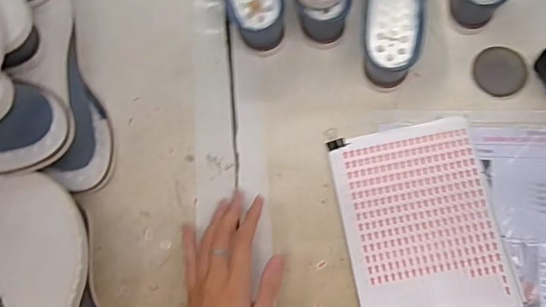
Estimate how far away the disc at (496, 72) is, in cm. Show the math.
Edge pixels: (472, 72), (529, 72)
Real span ≈ 6.1 cm
Span in the image = 529 - 472 = 57 px
Focal length ≈ 440 px
Distance = focal length * real span / span in the image = 440 * 6.1 / 57 = 47.1 cm
